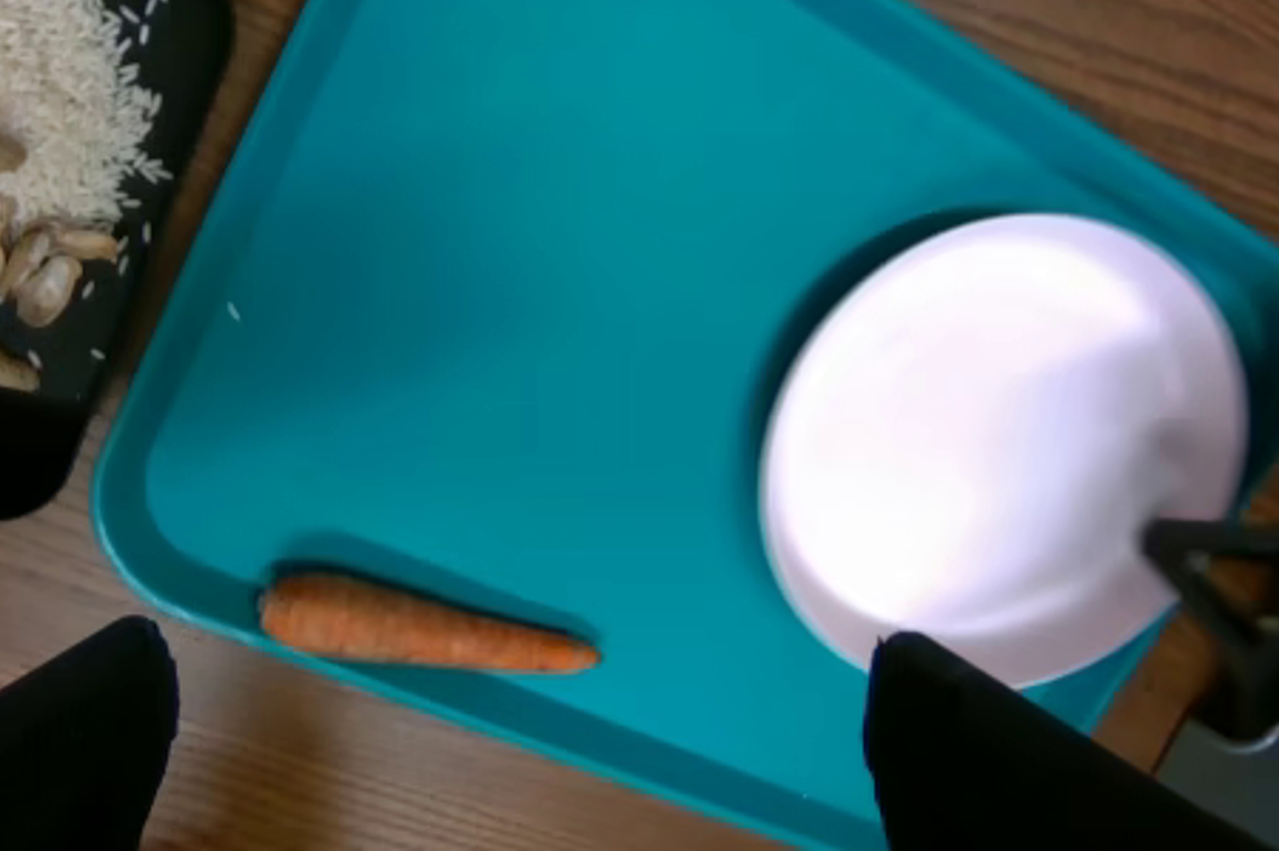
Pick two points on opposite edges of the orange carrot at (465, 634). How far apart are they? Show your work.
Actual size: about 12.8 cm
Endpoints: (262, 605), (598, 653)
Apparent size = sqrt((598 - 262)^2 + (653 - 605)^2) = 339 px
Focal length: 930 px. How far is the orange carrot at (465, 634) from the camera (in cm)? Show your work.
Depth = focal length * actual size / apparent size = 930 * 12.8 / 339 = 35.1 cm
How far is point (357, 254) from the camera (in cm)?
31.7
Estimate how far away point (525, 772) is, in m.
0.38
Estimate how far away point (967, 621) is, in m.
0.38
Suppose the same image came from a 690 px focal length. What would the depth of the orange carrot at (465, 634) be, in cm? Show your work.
Depth = focal length * actual size / apparent size = 690 * 12.8 / 339 = 26.1 cm
